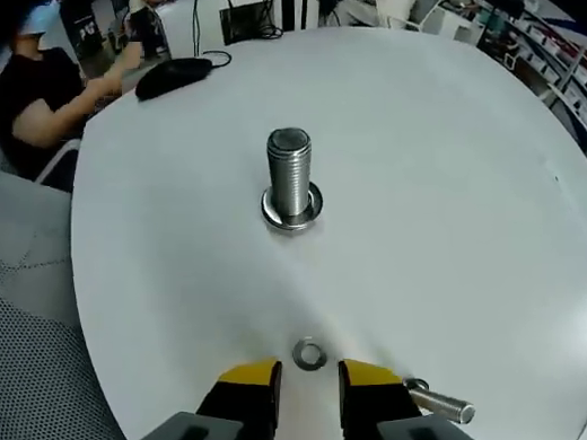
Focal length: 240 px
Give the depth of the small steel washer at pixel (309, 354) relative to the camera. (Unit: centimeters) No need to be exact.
roughly 13 centimeters
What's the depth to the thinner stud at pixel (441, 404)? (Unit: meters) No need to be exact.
roughly 0.08 meters
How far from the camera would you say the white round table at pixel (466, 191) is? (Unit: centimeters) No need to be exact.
roughly 16 centimeters
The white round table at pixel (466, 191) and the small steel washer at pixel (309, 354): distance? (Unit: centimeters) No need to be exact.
roughly 18 centimeters
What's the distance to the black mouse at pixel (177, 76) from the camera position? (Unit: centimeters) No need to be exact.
roughly 21 centimeters
